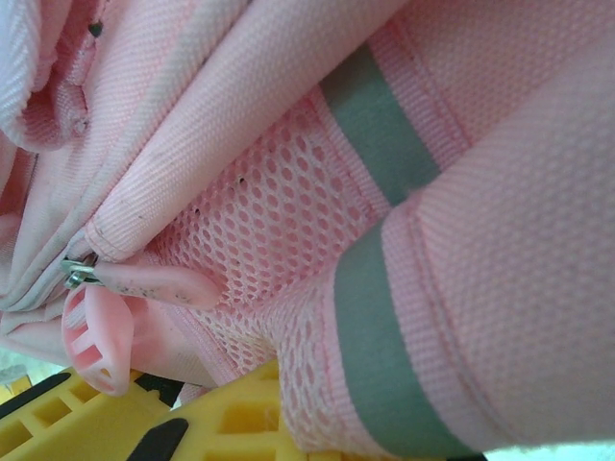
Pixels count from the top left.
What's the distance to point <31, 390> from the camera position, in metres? 0.120 metres
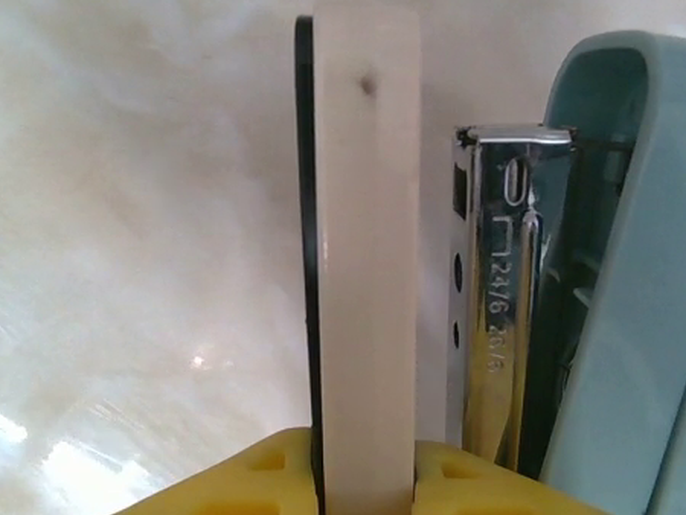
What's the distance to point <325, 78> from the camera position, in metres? 0.061 metres
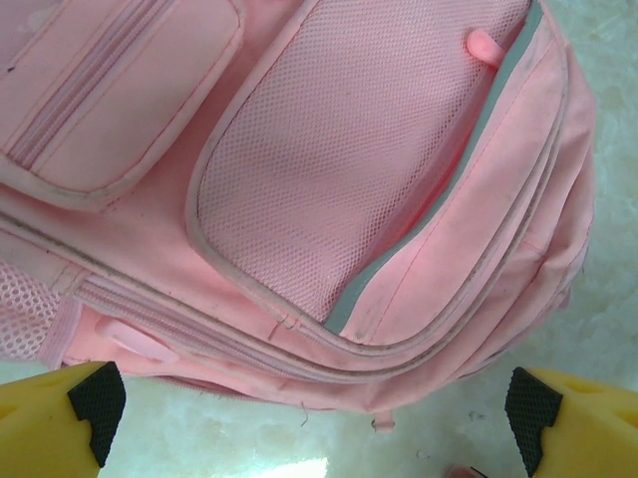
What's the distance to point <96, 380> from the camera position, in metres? 0.085 metres
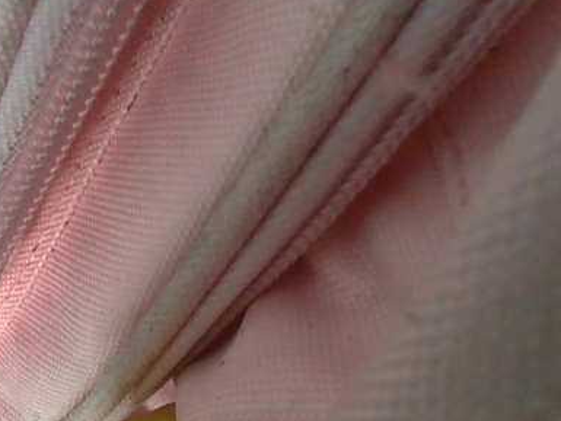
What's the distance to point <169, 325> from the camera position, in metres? 0.076 metres
